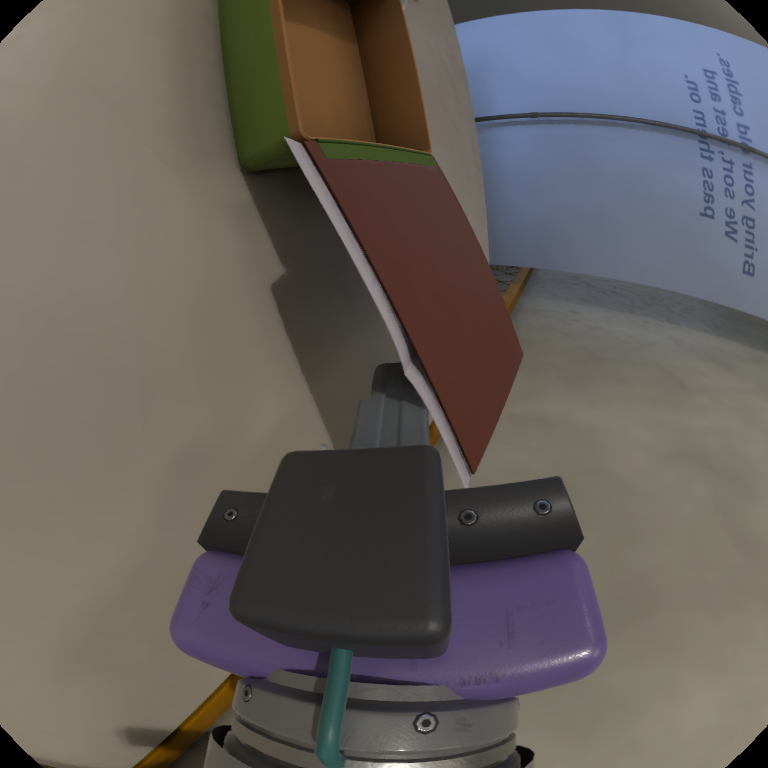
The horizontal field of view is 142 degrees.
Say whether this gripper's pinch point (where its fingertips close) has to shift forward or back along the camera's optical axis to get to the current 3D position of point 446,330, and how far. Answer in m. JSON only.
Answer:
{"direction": "back", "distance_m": 0.022}

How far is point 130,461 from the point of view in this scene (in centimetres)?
9.6

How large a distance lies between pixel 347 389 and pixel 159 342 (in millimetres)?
134

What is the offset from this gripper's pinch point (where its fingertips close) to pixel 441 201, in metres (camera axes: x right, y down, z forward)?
(0.027, -0.110, 0.003)

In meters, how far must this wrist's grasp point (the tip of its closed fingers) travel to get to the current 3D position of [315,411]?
0.064

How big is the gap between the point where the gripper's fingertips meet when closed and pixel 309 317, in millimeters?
66

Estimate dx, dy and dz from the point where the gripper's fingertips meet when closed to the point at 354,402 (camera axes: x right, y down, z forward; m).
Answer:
(-0.029, 0.013, 0.070)

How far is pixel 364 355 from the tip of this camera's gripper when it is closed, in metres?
0.076

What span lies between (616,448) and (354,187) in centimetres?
41.1

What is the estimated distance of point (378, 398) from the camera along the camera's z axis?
125 mm

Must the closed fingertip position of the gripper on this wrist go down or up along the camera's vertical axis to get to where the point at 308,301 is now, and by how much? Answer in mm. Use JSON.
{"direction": "up", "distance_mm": 48}

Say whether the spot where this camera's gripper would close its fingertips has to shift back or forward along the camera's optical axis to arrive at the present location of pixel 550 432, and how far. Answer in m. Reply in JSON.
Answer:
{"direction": "forward", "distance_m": 0.210}

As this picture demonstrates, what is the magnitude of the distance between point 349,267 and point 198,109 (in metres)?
0.136

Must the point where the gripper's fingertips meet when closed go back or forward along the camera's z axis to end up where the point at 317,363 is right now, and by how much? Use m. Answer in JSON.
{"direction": "forward", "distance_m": 0.029}

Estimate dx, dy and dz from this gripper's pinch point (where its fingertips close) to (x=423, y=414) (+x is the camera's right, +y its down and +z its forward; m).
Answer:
(0.007, 0.010, -0.046)

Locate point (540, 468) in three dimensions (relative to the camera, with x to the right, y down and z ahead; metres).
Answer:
(0.185, 0.100, 0.324)

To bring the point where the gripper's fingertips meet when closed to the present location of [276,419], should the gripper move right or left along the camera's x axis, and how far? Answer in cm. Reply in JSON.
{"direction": "left", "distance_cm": 6.8}

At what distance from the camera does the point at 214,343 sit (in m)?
0.126

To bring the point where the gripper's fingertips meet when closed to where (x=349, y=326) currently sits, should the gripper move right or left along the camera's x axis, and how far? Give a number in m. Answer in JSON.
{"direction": "left", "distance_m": 0.031}

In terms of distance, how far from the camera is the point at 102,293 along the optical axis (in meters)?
0.077
